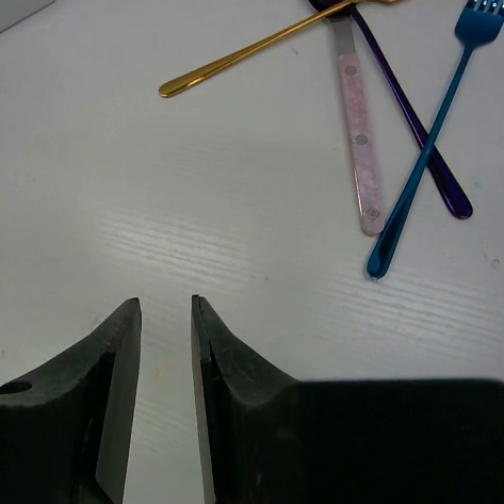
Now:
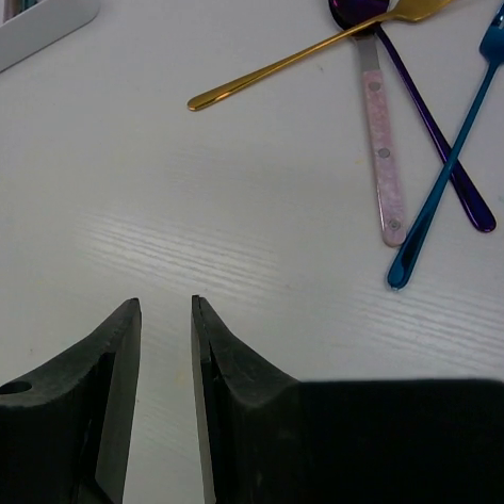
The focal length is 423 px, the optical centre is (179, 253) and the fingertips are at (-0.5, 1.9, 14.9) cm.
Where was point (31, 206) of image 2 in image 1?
out of view
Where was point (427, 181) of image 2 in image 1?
[404, 168]
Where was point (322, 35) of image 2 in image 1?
[296, 16]
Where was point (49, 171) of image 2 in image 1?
[15, 162]
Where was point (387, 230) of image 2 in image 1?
[365, 219]
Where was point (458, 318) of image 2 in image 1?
[437, 306]
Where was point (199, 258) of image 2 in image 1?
[175, 251]
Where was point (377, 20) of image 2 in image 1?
[352, 1]
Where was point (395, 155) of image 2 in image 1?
[373, 141]
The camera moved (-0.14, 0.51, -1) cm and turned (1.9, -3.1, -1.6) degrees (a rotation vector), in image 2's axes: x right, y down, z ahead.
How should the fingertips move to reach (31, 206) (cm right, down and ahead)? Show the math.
Match in image 1: out of view, so can't triangulate
Estimated depth ≈ 34.0 cm
Right of the camera = (x - centre x) × depth / focal length = (31 - 179) × 34.0 / 423 = -11.9 cm
Down from the camera = (y - centre y) × depth / focal length = (206 - 253) × 34.0 / 423 = -3.8 cm
From the fingertips = (right, down, depth) - fingertips = (-11.9, -3.8, 34.0) - (-0.5, 1.9, 14.9) = (-11.4, -5.7, 19.1) cm
Would closing now pinch that exact spot? no
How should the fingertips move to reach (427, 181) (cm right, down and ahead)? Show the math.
Match in image 1: (404, 168)
Lens distortion: small
With the camera's turn undone = (404, 168) rotated by (-1.9, 3.1, 1.6) degrees = (435, 187)
Disparity in x = 435 - 427 = 8 px, too small to triangulate
Estimated depth ≈ 25.7 cm
Right of the camera = (x - centre x) × depth / focal length = (427 - 179) × 25.7 / 423 = 15.1 cm
Down from the camera = (y - centre y) × depth / focal length = (181 - 253) × 25.7 / 423 = -4.4 cm
From the fingertips = (right, down, depth) - fingertips = (15.1, -4.4, 25.7) - (-0.5, 1.9, 14.9) = (15.6, -6.3, 10.8) cm
Would closing now pinch that exact spot? no
